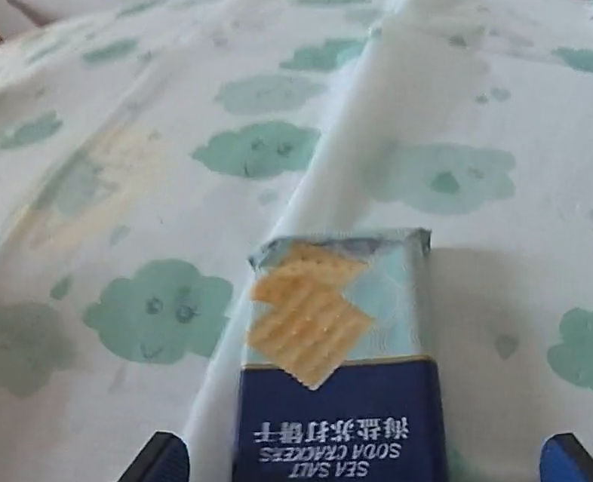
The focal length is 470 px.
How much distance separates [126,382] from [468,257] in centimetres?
12.7

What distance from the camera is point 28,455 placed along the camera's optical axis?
0.448ft

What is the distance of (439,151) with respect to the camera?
19.5cm

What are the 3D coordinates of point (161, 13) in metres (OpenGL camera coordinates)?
(-0.144, 0.235, -0.424)

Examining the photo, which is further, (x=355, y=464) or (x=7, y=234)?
(x=7, y=234)

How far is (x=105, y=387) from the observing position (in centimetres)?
14.9

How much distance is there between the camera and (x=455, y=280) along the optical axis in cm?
14.9

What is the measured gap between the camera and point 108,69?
34.7 centimetres

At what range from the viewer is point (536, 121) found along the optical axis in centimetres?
19.9

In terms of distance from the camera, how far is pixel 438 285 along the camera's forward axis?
0.149 metres

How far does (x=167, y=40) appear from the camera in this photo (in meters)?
0.358

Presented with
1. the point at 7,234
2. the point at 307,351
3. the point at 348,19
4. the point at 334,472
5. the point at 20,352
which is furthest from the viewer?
the point at 348,19

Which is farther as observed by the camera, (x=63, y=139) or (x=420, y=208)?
(x=63, y=139)

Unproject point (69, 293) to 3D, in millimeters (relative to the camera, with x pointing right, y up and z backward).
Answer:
(-99, -19, -184)

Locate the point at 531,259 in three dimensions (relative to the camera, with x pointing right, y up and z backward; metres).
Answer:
(0.082, -0.005, -0.148)

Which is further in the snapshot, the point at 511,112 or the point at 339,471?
the point at 511,112

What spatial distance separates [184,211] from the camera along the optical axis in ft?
0.658

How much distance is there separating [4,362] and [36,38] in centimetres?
56.4

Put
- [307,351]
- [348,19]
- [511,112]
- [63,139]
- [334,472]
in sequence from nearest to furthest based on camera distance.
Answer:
[334,472] → [307,351] → [511,112] → [63,139] → [348,19]

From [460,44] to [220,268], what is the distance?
20.3 centimetres

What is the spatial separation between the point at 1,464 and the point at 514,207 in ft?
0.731

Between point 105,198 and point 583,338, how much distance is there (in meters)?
0.219

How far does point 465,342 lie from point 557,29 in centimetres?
26.9
